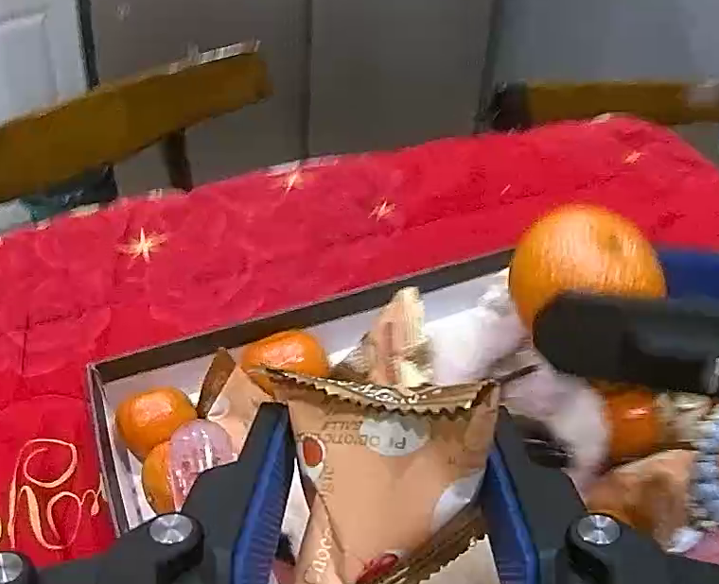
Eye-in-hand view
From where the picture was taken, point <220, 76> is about 0.646 meters away.
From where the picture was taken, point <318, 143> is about 1.297 meters away.
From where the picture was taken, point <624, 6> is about 0.965 meters away.
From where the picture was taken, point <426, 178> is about 0.453 meters away.
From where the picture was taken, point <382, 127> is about 1.334 meters away.
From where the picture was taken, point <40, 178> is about 0.575 meters away.
